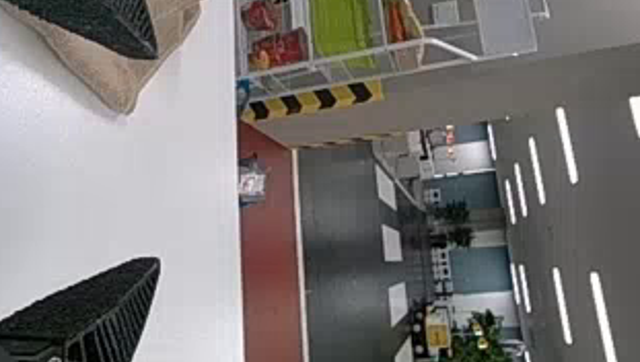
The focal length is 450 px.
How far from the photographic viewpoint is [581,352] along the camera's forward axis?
270.16 inches

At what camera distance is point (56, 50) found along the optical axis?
1.107ft

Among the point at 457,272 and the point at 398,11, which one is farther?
the point at 457,272

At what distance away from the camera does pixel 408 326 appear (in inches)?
310.06

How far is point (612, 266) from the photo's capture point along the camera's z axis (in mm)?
4979

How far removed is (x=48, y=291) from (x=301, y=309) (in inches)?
115.55

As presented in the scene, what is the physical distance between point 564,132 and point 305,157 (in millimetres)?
4191

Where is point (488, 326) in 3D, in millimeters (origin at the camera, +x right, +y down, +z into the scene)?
(3611, 3096, 9620)

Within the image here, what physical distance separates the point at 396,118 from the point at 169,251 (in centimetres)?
232.8

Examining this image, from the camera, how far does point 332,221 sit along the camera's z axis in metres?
4.174

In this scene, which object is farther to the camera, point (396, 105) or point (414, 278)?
point (414, 278)

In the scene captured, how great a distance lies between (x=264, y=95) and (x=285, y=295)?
57.36 inches

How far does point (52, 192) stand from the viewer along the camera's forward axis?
13.18 inches

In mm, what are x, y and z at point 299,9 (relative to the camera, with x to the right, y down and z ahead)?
(-93, -780, 1986)

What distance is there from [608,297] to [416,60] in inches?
201.64

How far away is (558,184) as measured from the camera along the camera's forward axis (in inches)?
272.33

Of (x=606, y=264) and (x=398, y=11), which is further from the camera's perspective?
(x=606, y=264)

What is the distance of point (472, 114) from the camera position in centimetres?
268.1

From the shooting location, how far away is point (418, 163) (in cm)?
943.1

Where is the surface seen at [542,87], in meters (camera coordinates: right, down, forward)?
(1.191, -0.502, 2.335)

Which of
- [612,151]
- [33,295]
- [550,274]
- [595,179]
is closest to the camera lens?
[33,295]

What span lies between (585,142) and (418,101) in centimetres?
396.2

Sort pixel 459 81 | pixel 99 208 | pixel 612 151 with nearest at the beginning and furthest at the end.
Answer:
pixel 99 208 < pixel 459 81 < pixel 612 151
